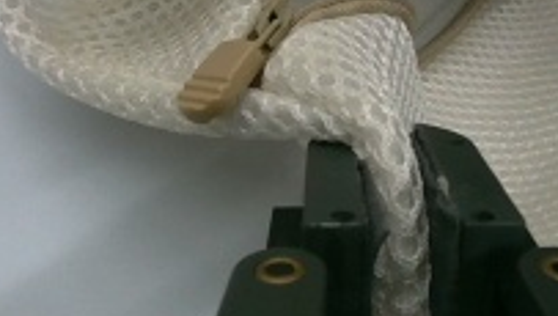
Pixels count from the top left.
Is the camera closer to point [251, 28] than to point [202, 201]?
Yes
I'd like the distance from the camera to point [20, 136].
The camera is 14.8 cm from point [20, 136].
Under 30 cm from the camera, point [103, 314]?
Yes
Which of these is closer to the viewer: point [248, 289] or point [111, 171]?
It looks like point [248, 289] is nearer.
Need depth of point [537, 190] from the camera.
Around 14.4 cm.
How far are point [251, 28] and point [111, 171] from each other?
Roughly 6.2 cm.
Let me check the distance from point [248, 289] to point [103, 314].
It's about 7.6 cm.
